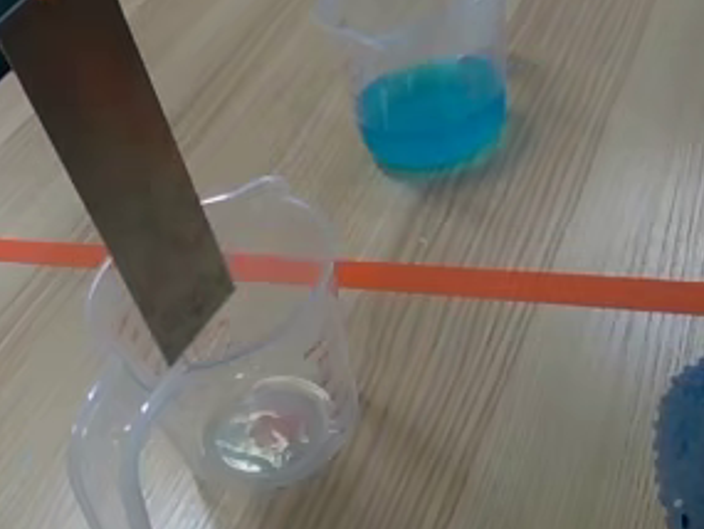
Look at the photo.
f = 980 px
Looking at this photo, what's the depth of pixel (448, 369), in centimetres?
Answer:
Close to 40.5 centimetres.
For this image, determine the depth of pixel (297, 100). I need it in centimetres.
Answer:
Roughly 61.8 centimetres from the viewpoint.
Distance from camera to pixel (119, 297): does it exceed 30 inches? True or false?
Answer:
False.
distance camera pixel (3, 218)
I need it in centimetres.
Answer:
59.2 centimetres from the camera.
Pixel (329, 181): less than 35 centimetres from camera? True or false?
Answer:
False.
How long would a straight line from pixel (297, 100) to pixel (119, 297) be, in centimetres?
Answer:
I get 28.3 centimetres.
